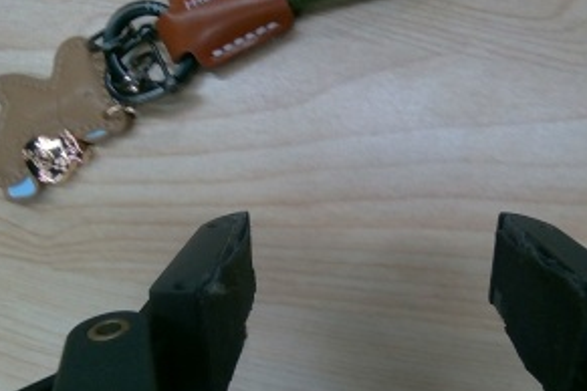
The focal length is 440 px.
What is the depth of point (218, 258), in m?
0.079
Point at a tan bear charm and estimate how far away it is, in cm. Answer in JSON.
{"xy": [61, 113], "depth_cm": 13.9}
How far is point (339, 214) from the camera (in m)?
0.140
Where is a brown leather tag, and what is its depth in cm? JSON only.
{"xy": [226, 13], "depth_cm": 12.9}
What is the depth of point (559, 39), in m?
0.135
